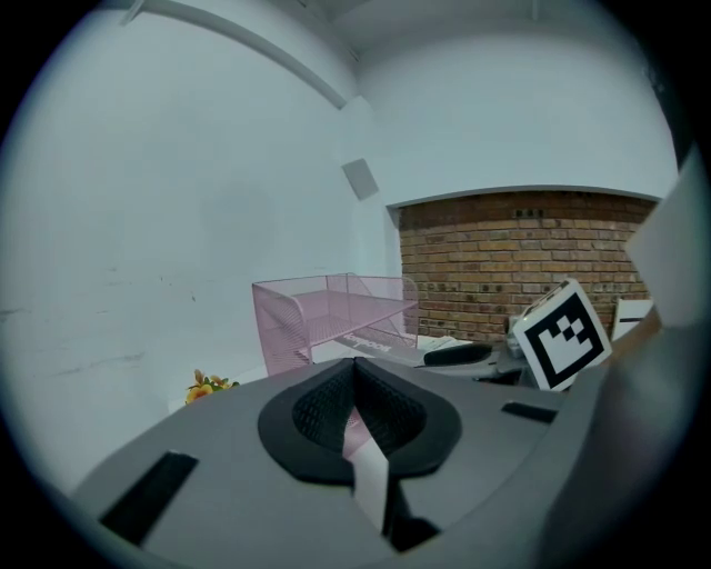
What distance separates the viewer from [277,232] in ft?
1.758

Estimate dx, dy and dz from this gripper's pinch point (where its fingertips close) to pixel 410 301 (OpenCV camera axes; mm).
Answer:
(101, -15, 200)

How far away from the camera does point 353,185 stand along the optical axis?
0.880 m

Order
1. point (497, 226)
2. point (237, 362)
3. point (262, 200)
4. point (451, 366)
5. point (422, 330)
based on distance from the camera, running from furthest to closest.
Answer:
point (422, 330) → point (497, 226) → point (262, 200) → point (237, 362) → point (451, 366)

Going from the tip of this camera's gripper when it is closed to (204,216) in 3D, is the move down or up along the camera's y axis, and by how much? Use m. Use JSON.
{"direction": "up", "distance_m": 0.230}

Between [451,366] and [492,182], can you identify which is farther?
[492,182]

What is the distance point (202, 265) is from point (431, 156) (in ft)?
3.534

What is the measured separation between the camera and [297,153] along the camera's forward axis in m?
0.580

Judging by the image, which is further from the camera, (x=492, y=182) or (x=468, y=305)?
(x=468, y=305)

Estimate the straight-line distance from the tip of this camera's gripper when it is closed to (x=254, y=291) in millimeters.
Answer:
352

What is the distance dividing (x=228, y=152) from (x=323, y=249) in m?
0.508

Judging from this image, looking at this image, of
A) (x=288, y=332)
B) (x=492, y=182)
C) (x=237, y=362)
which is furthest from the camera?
(x=492, y=182)

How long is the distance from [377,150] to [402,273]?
2.522 feet

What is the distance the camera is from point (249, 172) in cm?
43.5

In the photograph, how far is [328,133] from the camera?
2.364 feet

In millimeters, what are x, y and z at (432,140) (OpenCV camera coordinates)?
(424, -757, 690)

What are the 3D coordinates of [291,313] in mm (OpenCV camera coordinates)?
(-68, 36, 176)

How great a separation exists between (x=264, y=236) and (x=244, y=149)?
310 millimetres

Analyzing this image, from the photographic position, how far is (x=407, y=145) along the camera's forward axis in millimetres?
767

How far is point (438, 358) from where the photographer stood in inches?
8.45

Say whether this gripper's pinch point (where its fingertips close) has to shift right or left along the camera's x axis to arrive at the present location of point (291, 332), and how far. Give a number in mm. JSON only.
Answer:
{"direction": "left", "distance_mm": 82}

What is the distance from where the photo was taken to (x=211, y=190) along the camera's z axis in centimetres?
35.1

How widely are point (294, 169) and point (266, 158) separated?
12.9 centimetres

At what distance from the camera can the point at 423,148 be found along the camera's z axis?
0.725 m

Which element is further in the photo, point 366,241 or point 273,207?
point 366,241

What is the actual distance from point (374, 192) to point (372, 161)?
173 millimetres

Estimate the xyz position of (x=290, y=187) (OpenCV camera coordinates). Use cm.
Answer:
(-24.1, -36.2, 57.0)
